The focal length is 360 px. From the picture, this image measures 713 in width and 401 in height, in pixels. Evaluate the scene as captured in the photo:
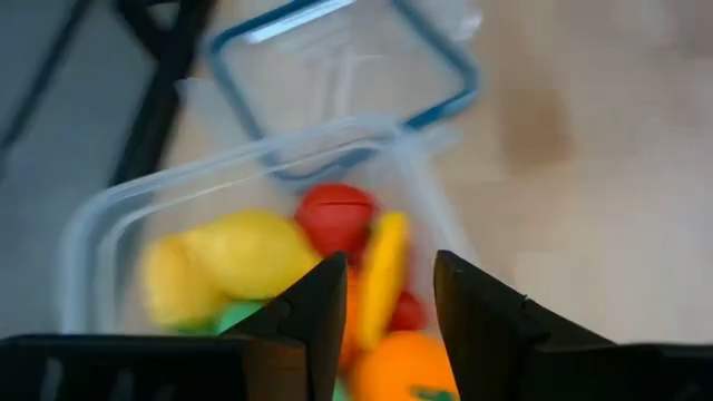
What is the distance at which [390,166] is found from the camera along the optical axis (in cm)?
24.6

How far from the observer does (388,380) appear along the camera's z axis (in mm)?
150

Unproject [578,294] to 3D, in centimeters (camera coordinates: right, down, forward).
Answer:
(12.4, 5.1, 20.4)

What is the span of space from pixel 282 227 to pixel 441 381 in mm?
97

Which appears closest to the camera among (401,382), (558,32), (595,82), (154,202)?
(401,382)

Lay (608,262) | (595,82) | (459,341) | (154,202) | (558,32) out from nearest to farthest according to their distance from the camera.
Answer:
1. (459,341)
2. (608,262)
3. (154,202)
4. (595,82)
5. (558,32)

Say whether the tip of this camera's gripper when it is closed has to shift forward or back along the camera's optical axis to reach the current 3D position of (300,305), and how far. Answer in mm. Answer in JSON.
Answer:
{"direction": "back", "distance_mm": 40}

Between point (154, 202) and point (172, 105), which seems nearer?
point (154, 202)

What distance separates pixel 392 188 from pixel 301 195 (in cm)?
6.1

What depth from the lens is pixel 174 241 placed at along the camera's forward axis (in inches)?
7.40

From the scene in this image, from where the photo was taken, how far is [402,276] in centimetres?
17.5

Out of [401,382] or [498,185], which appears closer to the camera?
[401,382]

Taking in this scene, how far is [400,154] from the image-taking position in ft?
0.819

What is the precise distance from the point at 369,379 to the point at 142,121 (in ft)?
0.767

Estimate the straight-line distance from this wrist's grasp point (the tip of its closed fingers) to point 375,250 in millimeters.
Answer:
63

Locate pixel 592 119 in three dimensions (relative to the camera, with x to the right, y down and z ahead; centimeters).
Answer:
(16.3, -6.0, 25.2)

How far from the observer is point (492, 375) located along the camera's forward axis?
68 mm

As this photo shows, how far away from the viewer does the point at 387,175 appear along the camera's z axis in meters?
0.244

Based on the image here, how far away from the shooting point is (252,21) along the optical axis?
30.2cm

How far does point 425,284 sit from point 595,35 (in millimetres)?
246

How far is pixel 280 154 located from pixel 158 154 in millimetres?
88

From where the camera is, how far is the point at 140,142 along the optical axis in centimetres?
25.0

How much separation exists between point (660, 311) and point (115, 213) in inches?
13.00

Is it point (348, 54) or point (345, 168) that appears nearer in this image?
point (345, 168)

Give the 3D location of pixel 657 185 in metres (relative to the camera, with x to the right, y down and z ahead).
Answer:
(0.190, -0.012, 0.228)

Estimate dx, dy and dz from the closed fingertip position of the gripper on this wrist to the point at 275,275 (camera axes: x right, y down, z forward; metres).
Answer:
(-0.049, 0.014, 0.055)

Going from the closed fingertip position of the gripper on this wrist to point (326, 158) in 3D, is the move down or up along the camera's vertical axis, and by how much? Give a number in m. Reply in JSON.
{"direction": "up", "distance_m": 0.050}
